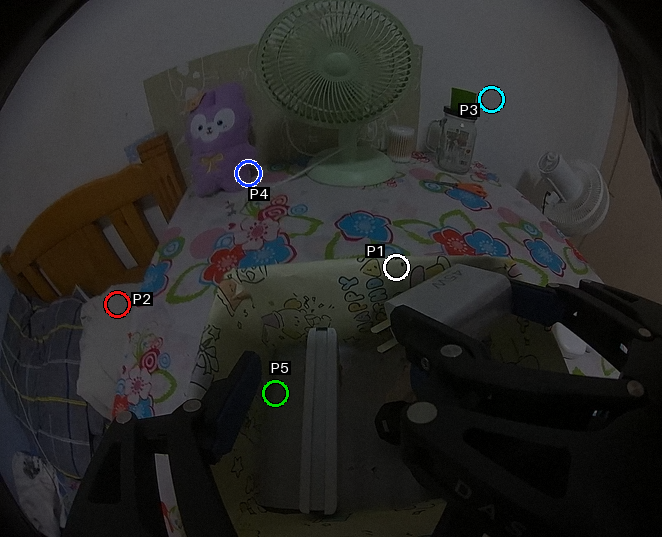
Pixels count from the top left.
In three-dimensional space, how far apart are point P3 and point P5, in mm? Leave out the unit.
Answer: 801
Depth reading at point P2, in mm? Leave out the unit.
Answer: 341
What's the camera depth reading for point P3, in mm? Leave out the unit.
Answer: 438
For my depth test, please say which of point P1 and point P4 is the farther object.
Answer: point P4
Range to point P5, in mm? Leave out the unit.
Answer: 183
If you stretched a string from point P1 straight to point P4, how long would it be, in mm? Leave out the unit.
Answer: 401
